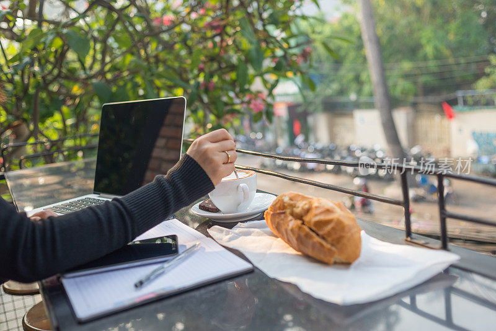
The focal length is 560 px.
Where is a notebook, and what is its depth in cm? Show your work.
Pixel: (167, 284)
Edge pixels: (70, 301), (234, 255)
Span in the image = sqrt((234 - 70)^2 + (301 - 255)^2) = 170 px
Real span: about 22.3 cm
Depth = focal length * real span / span in the image = 560 * 22.3 / 170 = 73.5 cm
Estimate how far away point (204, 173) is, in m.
0.871
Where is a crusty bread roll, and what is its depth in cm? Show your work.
Pixel: (316, 227)
Edge pixels: (270, 206), (361, 248)
Span in the image = sqrt((361 - 270)^2 + (248 - 206)^2) = 100 px
Real span: about 13.4 cm
Depth = focal length * real span / span in the image = 560 * 13.4 / 100 = 75.0 cm
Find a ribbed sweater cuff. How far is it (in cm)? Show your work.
Pixel: (167, 194)
Edge pixels: (132, 216), (203, 170)
Span in the image = sqrt((203 - 132)^2 + (216 - 170)^2) = 85 px
Real span: about 12.7 cm
Depth = focal length * real span / span in the image = 560 * 12.7 / 85 = 83.7 cm
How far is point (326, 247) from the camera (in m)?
0.726
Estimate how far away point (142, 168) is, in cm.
115.1
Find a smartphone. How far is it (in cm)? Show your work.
Pixel: (131, 255)
Edge pixels: (63, 275), (177, 243)
Span in the image = sqrt((177 - 63)^2 + (275 - 243)^2) = 118 px
Real span: about 17.0 cm
Depth = focal length * real span / span in the image = 560 * 17.0 / 118 = 80.7 cm
